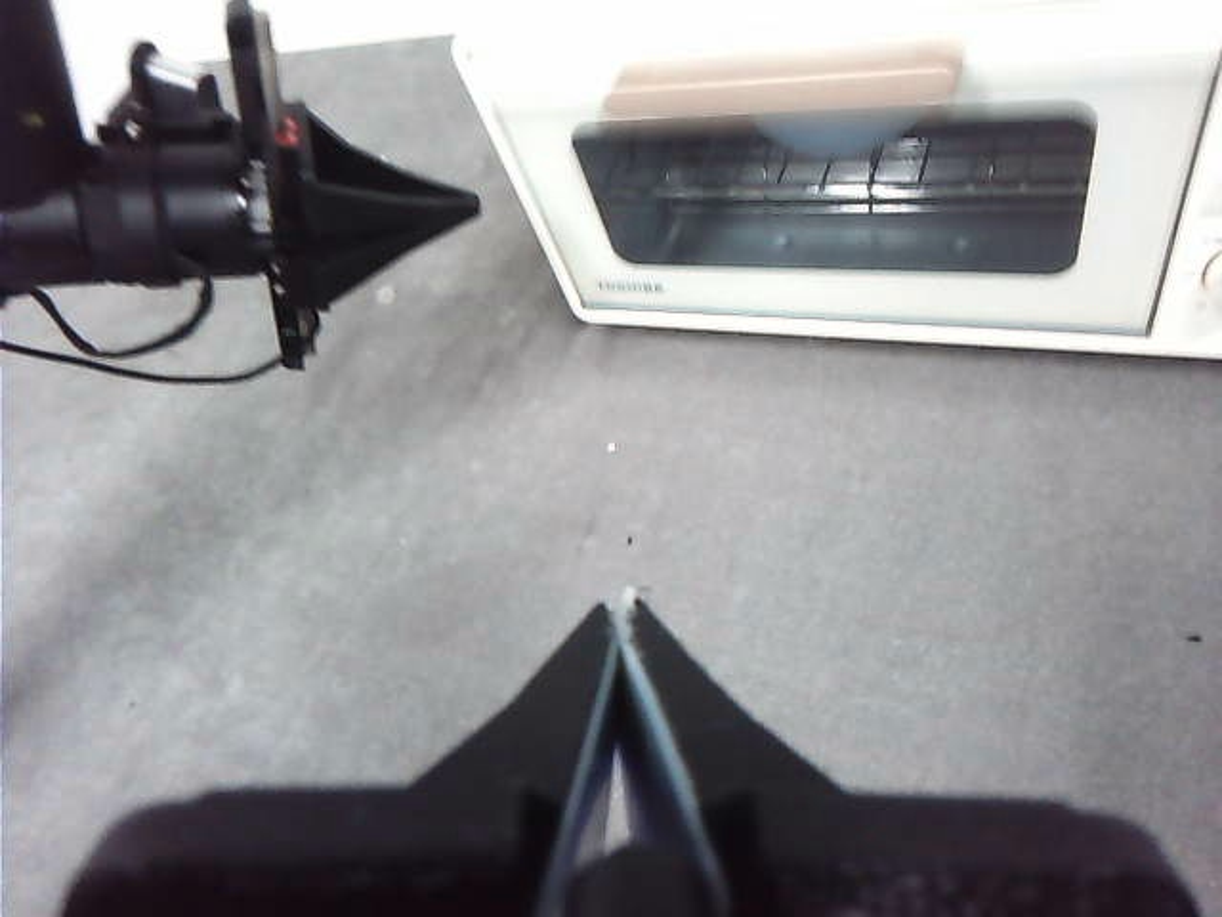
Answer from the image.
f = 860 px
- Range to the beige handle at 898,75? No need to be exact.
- 30 cm.
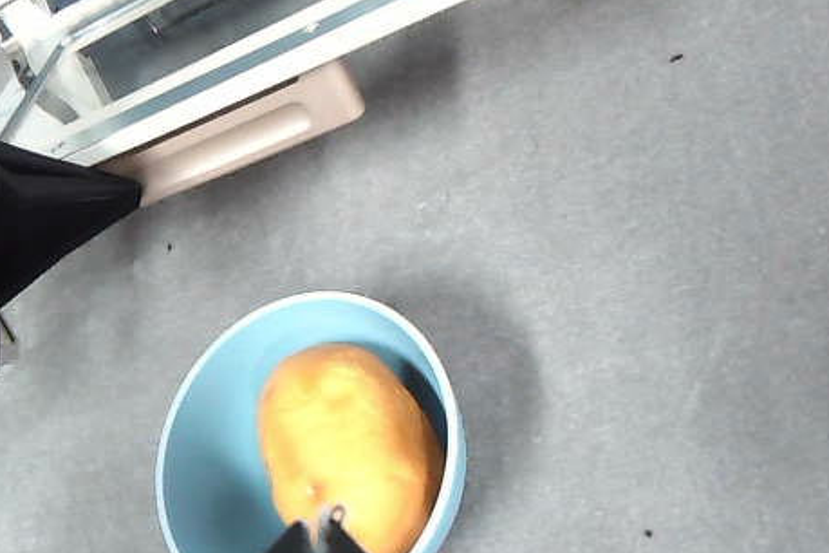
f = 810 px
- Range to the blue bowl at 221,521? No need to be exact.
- 32 cm.
